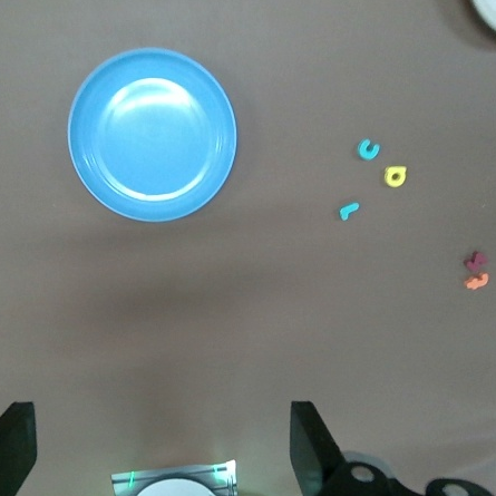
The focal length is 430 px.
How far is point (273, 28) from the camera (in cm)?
50.2
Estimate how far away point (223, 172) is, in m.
0.528
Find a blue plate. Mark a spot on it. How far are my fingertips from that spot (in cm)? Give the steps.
Where the fingertips would meet: at (164, 411), depth ≈ 16.4 cm
Blue plate: at (152, 134), depth ≈ 52.3 cm
Ahead = object depth - fingertip depth = 52.3 - 16.4 = 35.9 cm
Right of the fingertips ≈ -3.8 cm
Down from the fingertips ≈ -20.0 cm
Distance = √(ahead² + right² + down²) = √(35.9² + (-3.8)² + (-20.0)²) = 41.3 cm
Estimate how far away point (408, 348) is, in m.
0.634
